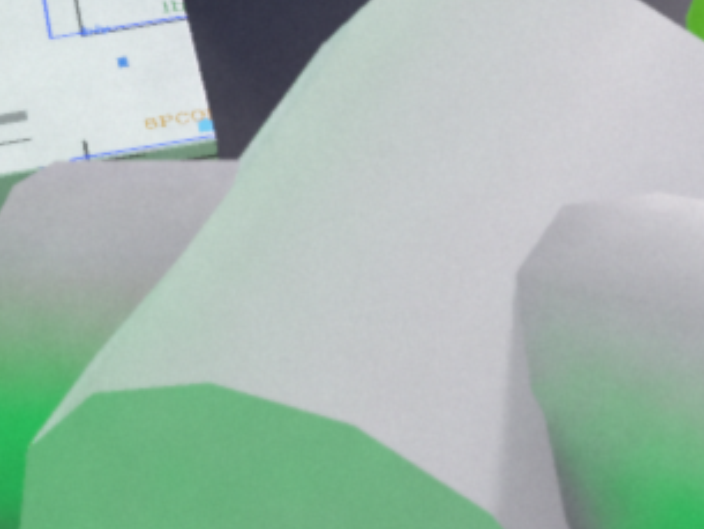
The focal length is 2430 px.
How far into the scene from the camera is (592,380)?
344 millimetres

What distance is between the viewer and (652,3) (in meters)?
0.926

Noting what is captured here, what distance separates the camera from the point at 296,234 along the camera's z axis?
36.5cm

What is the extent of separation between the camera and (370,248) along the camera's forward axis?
36.1 cm

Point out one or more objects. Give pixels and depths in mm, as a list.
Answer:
- box (8, 77): 864 mm

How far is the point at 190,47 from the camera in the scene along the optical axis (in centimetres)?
87.1
